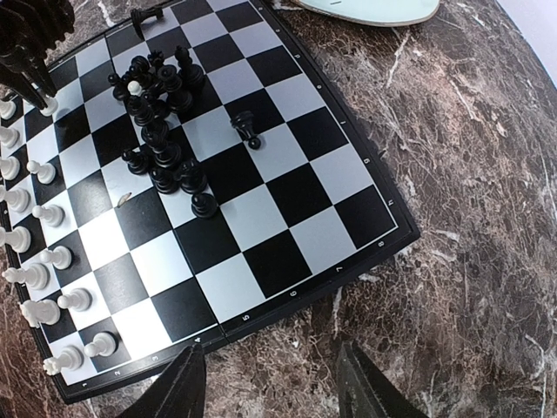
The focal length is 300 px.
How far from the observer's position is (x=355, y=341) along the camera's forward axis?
0.182m

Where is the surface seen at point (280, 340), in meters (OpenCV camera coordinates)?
(0.007, 0.085, 0.181)

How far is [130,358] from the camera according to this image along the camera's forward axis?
0.160 m

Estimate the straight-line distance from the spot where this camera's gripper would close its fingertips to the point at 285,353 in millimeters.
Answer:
96

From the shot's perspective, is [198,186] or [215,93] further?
[215,93]

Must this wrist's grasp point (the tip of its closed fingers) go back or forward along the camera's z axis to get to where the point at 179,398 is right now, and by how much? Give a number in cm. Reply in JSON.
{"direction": "back", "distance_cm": 2.5}

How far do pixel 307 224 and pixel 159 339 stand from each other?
0.381ft

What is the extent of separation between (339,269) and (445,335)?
0.347 ft

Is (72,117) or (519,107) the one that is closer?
(72,117)

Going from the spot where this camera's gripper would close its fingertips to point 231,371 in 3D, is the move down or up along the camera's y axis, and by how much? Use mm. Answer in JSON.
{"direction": "down", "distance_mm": 55}

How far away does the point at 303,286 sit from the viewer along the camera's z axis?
0.567ft

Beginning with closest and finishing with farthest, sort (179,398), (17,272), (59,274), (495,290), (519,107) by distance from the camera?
1. (179,398)
2. (17,272)
3. (59,274)
4. (495,290)
5. (519,107)

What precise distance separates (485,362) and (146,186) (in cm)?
29.2

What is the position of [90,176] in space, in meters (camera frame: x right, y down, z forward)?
(-0.125, -0.023, 0.181)

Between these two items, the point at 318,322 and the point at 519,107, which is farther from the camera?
the point at 519,107

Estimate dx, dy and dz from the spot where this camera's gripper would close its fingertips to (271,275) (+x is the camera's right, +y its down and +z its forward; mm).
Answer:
(1, -13, 80)

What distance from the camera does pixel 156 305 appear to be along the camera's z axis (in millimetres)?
167

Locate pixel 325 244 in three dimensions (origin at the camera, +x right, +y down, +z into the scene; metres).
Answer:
(0.034, 0.021, 0.178)

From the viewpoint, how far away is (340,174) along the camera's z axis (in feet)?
0.612

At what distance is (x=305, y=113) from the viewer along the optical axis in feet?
0.637

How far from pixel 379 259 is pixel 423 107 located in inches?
5.42

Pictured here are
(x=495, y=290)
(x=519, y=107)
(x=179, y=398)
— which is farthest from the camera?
(x=519, y=107)

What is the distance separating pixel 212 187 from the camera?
0.182m

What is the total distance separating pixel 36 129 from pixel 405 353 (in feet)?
1.099

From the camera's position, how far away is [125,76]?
18.1 centimetres

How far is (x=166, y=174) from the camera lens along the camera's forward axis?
0.174 metres

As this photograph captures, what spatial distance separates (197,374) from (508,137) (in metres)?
0.311
